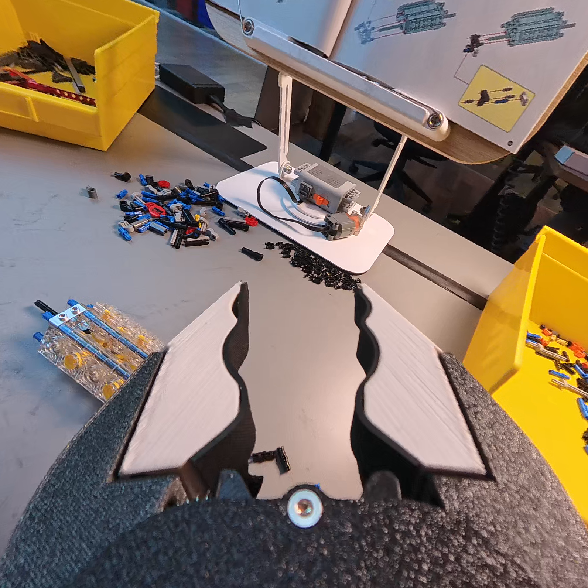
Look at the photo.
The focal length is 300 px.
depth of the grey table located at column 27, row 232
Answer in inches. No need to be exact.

about 11 in

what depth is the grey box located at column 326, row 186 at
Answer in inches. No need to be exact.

about 16 in

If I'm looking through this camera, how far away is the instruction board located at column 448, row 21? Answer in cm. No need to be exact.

about 25 cm

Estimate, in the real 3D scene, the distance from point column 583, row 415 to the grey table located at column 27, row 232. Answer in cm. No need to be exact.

about 56 cm

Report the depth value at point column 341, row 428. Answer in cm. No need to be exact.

about 22 cm

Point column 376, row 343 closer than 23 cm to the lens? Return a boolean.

true

